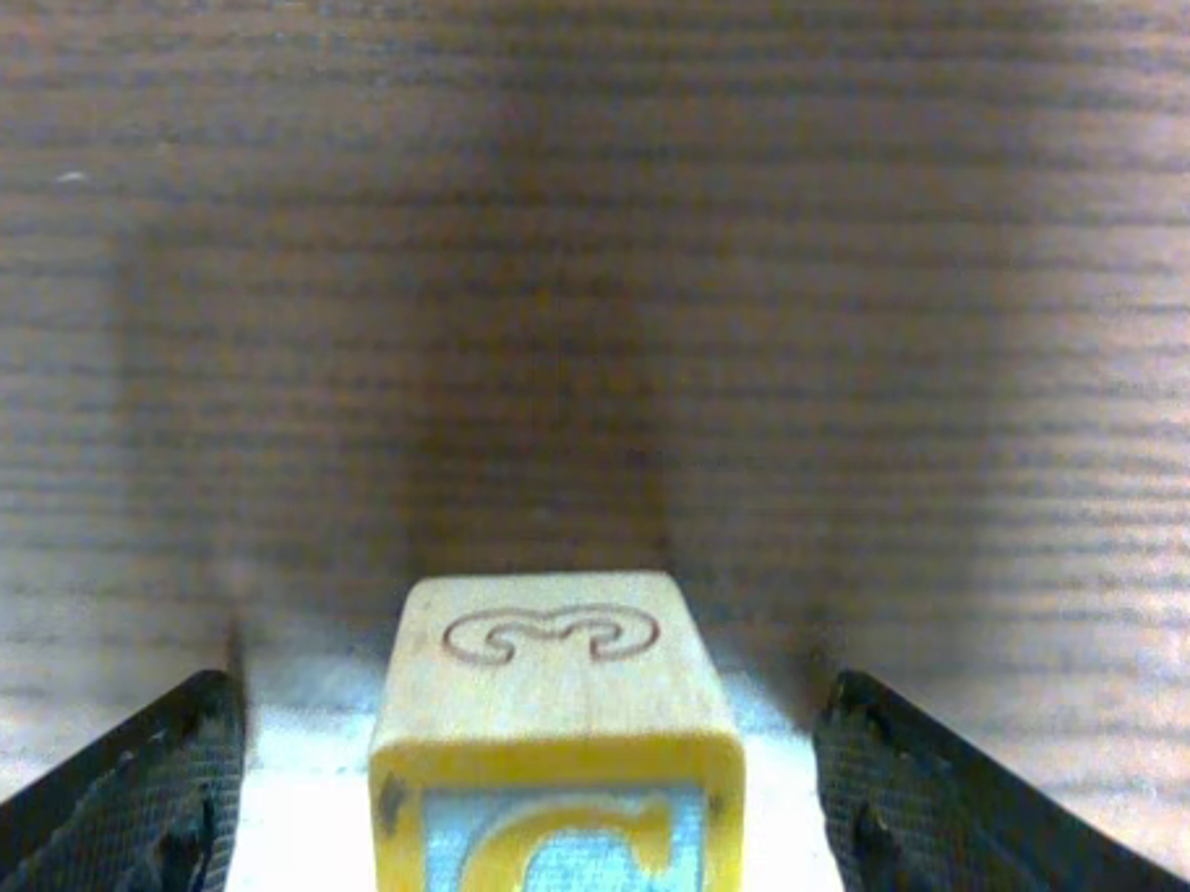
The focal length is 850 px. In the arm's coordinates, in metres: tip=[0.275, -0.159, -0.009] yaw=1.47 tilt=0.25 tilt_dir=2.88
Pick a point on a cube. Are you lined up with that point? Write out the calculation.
Cube: at (557, 760)
Where the gripper would land: (511, 715)
Gap right in the picture ≈ 0.003 m
Gap up in the picture ≈ 0.014 m, ignoring height (the point only appears below the landing spot because of the viewpoint)
Picture right, in the arm's axes = (cos(yaw), sin(yaw)) = (cos(1.47), sin(1.47)) = (0.101, 0.995)
Picture up, in the arm's axes = (-sin(yaw), cos(yaw)) = (-0.995, 0.101)
Move = gap right × picture right + gap up × picture up = 0.003 × (0.101, 0.995) + 0.014 × (-0.995, 0.101) = (-0.014, 0.004) m
Goal = tip + move = (0.275, -0.159) + (-0.014, 0.004) = (0.261, -0.155) m
Length of the move = √((-0.014)² + 0.004²) = 0.015 m
Lined up (within 0.02 m)? 0.015 < 0.02, so yes
